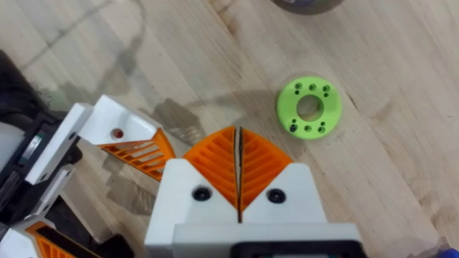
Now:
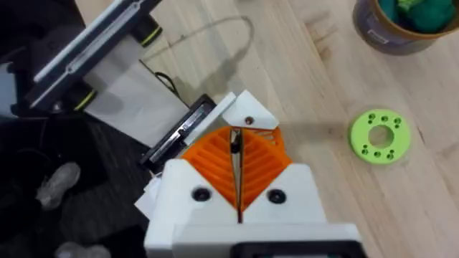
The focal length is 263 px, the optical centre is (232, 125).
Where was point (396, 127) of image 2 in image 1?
[326, 95]
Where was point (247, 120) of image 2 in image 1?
[114, 133]
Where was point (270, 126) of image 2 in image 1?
[147, 136]
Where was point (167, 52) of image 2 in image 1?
[48, 54]
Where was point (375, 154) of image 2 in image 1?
[305, 128]
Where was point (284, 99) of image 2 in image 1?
[197, 86]
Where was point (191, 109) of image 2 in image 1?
[25, 134]
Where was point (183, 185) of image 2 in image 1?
on the gripper
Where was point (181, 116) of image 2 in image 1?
[12, 147]
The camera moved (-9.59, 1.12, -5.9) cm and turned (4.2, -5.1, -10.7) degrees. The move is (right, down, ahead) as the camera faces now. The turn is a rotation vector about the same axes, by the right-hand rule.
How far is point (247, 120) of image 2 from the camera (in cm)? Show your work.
Same point in image 1: (114, 133)
Lens distortion: small
With the camera's turn undone = (114, 133) rotated by (-4.2, 5.1, 10.7) degrees = (140, 132)
Parallax in x = 140 - 247 = -107 px
Pixels from centre = 140 - 232 = -92 px
Depth = (focal length * move right - pixels from centre * move ahead) / parallax = (263 * (-9.59) - (-92) * (-5.9)) / (-107) = (-2522.17 - 542.8) / (-107) = -3064.97 / (-107) = 28.6 cm
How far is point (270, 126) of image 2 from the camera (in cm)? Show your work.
Same point in image 1: (147, 136)
Lens distortion: small
With the camera's turn undone = (147, 136) rotated by (-4.2, 5.1, 10.7) degrees = (170, 141)
Parallax in x = 170 - 270 = -100 px
Pixels from centre = 170 - 232 = -62 px
Depth = (focal length * move right - pixels from centre * move ahead) / parallax = (263 * (-9.59) - (-62) * (-5.9)) / (-100) = (-2522.17 - 365.8) / (-100) = -2887.97 / (-100) = 28.9 cm
